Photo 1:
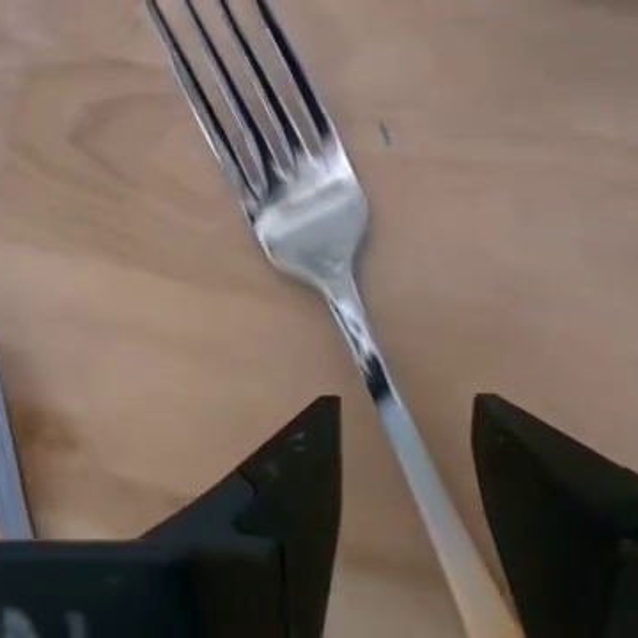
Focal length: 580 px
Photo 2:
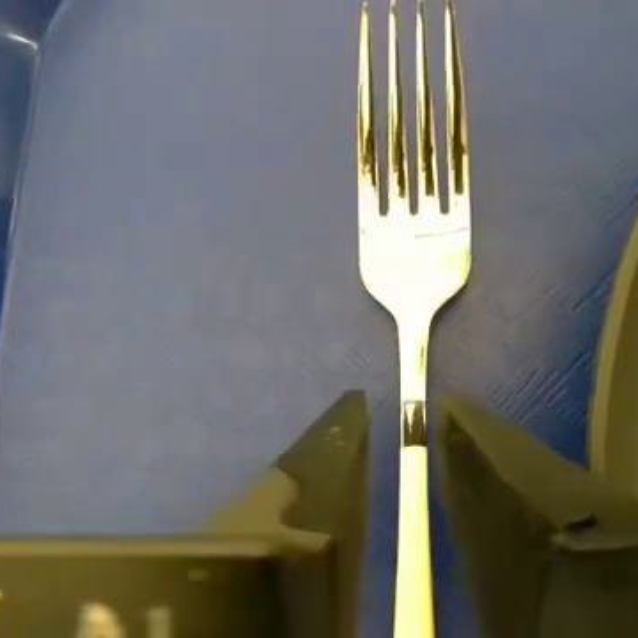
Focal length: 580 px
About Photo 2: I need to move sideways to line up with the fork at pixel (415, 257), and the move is 0.5 cm right.
